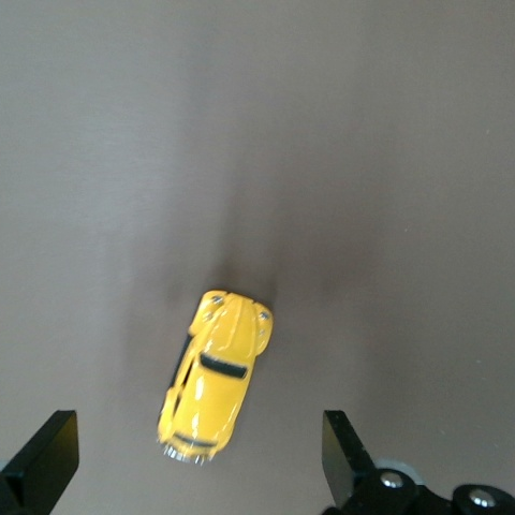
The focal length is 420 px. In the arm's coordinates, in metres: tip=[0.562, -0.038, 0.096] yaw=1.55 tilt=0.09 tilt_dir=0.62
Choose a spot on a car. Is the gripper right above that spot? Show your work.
Car: at (214, 373)
Spot straight below the gripper: (202, 348)
Error right in the picture ~ 0.006 m
Error up in the picture ~ -0.013 m
Picture right, in the arm's axes = (cos(yaw), sin(yaw)) = (cos(1.55), sin(1.55)) = (0.021, 1.000)
Picture up, in the arm's axes = (-sin(yaw), cos(yaw)) = (-1.000, 0.021)
Move = error right * picture right + error up * picture up = 0.006 * (0.021, 1.000) + (-0.013) * (-1.000, 0.021) = (0.013, 0.006) m
Goal = tip + move = (0.562, -0.038) + (0.013, 0.006) = (0.575, -0.032) m
Length of the move = sqrt(0.013**2 + 0.006**2) = 0.014 m
Lined up (within 0.02 m)? 0.014 < 0.02, so yes
